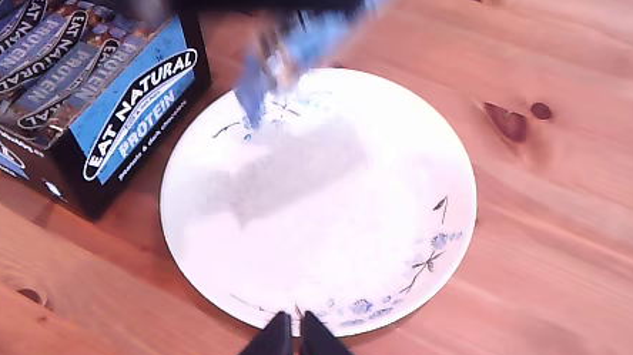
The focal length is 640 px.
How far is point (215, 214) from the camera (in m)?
0.42
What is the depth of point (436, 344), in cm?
37.9
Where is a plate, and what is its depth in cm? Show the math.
Location: (334, 213)
Endpoints: (168, 246), (470, 166)
Span in the image = sqrt((470 - 168)**2 + (246 - 166)**2) = 312 px
Physical span ~ 19.1 cm
Depth = focal length * physical span / span in the image = 640 * 19.1 / 312 = 39.2 cm
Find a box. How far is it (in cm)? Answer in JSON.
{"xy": [99, 153], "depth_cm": 40.0}
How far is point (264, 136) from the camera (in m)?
0.45
